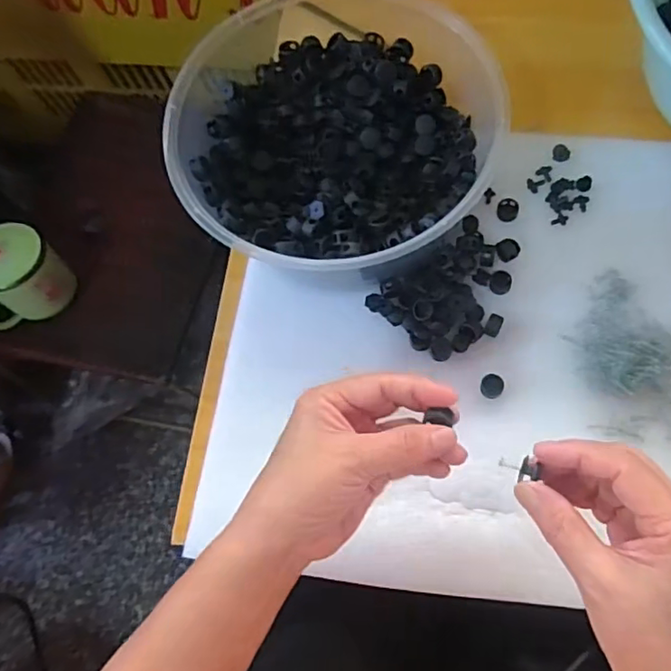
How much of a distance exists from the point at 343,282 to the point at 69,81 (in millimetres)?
935

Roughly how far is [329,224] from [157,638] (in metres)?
0.282

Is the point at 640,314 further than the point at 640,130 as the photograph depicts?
No

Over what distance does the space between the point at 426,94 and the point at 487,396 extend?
25.7cm

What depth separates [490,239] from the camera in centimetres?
46.6

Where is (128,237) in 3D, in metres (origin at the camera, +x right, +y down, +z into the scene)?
(-0.254, -0.120, 0.765)

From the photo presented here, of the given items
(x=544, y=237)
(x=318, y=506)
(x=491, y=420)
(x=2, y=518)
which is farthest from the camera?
(x=2, y=518)

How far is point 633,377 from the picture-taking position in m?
0.401

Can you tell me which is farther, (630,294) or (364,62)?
(364,62)

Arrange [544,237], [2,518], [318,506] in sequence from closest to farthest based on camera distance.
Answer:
1. [318,506]
2. [544,237]
3. [2,518]

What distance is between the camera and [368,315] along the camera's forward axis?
0.463 meters

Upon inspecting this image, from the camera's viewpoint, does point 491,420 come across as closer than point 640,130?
Yes

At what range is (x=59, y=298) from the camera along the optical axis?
29.05 inches

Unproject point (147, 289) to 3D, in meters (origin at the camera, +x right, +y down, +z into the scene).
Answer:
(-0.229, -0.055, 0.752)

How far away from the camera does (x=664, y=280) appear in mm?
431

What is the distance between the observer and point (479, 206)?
47.9cm

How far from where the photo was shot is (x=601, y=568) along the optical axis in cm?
24.5

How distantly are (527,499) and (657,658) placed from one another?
0.089m

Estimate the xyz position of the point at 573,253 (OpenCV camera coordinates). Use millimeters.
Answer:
(200, -68, 453)

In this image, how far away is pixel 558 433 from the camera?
1.337ft

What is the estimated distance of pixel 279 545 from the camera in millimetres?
304

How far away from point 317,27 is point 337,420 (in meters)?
0.459

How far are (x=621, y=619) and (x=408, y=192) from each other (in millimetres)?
331
